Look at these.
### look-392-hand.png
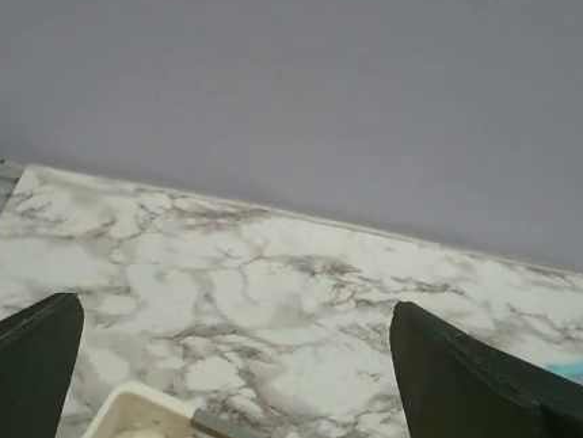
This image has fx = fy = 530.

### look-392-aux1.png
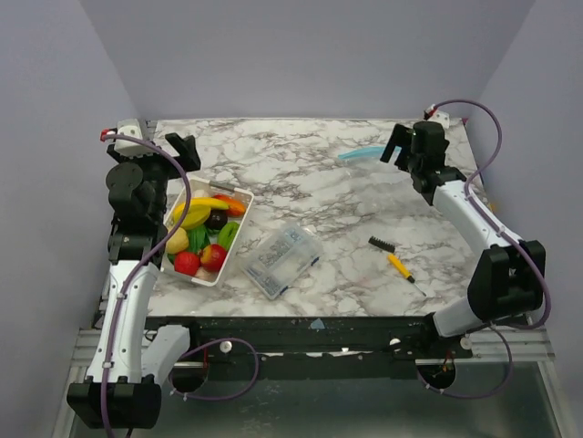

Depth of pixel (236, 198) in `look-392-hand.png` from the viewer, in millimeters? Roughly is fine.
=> Approx. 710 mm
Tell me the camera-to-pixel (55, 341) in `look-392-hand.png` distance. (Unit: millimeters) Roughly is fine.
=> Approx. 126 mm
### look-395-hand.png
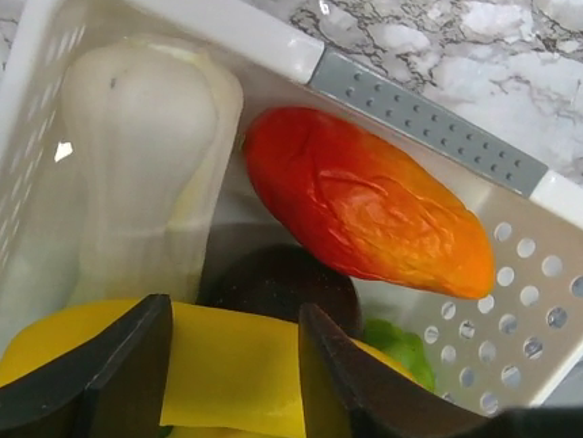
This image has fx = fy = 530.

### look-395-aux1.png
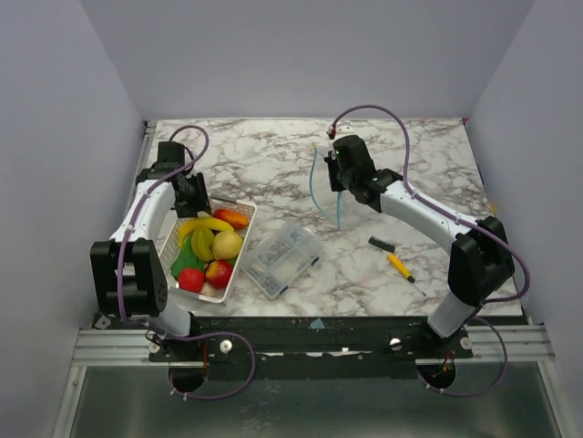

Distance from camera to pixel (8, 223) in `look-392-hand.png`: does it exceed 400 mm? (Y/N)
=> Y
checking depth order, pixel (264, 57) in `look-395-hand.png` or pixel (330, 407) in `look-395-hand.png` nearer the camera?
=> Pixel (330, 407) in `look-395-hand.png`
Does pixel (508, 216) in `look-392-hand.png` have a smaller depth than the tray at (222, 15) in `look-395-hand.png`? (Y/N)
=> N
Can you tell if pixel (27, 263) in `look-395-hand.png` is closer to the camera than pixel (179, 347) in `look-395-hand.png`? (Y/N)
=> N
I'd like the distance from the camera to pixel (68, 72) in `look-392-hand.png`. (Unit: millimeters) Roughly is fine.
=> Approx. 579 mm
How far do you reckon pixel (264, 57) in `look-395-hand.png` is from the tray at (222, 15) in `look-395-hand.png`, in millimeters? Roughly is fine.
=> Approx. 14 mm
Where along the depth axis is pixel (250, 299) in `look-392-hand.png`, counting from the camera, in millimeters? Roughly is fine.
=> Approx. 599 mm
